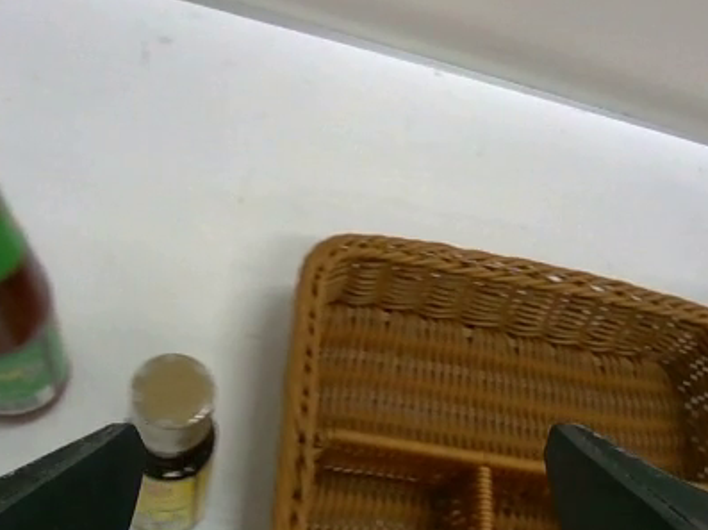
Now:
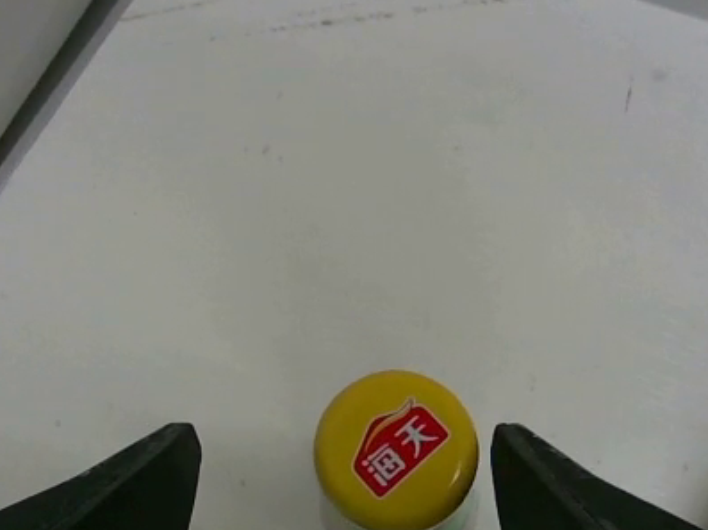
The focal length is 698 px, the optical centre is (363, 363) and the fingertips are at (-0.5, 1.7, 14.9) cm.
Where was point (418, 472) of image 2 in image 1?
out of view
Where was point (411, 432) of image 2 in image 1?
out of view
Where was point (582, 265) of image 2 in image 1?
[132, 170]
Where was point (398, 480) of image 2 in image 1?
out of view
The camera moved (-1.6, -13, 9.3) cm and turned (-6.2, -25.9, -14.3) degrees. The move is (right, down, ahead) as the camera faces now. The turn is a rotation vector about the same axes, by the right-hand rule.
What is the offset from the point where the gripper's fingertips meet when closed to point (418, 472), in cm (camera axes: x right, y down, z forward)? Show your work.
Same point in image 1: out of view, so can't triangulate
Estimated depth ~ 13.6 cm
Right of the camera = (x - centre x) * depth / focal length = (418 - 363) * 13.6 / 698 = 1.1 cm
Down from the camera = (y - centre y) * depth / focal length = (472 - 363) * 13.6 / 698 = 2.1 cm
From the fingertips = (right, down, depth) - fingertips = (1.1, 2.1, 13.6) - (-0.5, 1.7, 14.9) = (1.6, 0.4, -1.3) cm
Between the fingers? yes
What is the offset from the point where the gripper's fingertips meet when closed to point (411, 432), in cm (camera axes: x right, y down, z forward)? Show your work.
Same point in image 1: out of view, so can't triangulate
Estimated depth ~ 13.8 cm
Right of the camera = (x - centre x) * depth / focal length = (411 - 363) * 13.8 / 698 = 0.9 cm
Down from the camera = (y - centre y) * depth / focal length = (432 - 363) * 13.8 / 698 = 1.4 cm
From the fingertips = (right, down, depth) - fingertips = (0.9, 1.4, 13.8) - (-0.5, 1.7, 14.9) = (1.4, -0.3, -1.1) cm
Between the fingers? maybe
